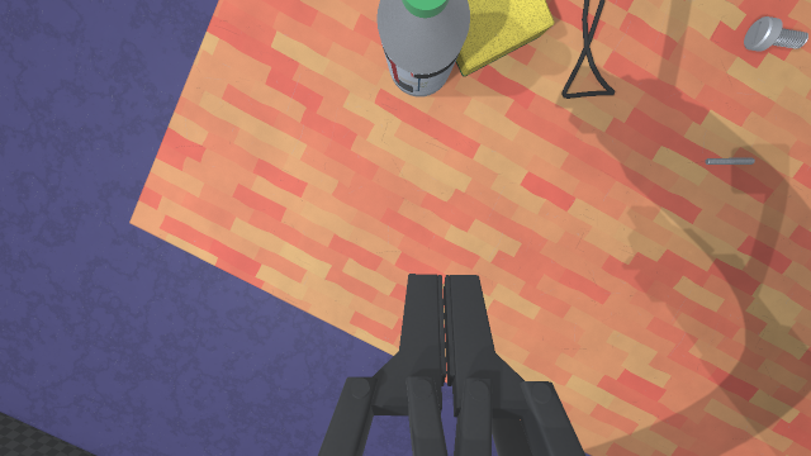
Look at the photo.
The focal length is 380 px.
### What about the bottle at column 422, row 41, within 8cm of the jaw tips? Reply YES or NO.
NO.

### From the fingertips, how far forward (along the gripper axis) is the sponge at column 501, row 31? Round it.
32cm.

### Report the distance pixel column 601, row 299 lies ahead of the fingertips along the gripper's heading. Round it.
17cm.

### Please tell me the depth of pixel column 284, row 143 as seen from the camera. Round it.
43cm.

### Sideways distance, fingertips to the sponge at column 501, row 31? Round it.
7cm right.

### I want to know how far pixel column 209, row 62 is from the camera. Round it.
42cm.

